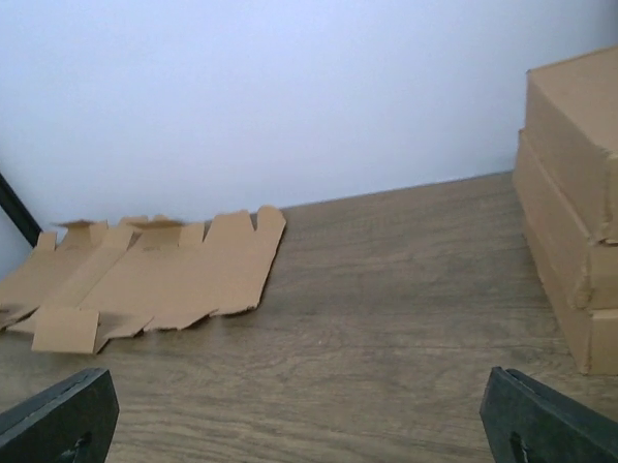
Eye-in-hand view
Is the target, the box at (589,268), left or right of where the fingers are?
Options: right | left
right
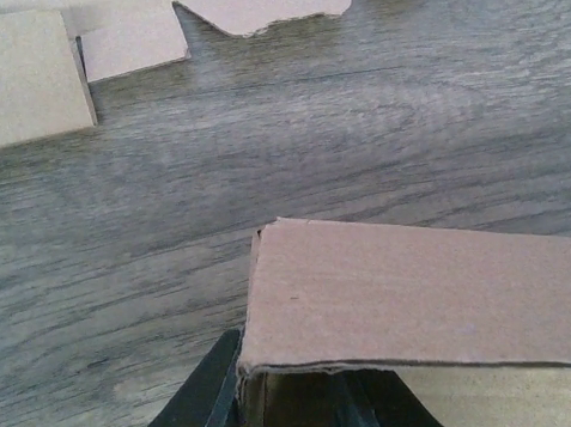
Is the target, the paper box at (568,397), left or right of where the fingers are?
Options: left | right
right
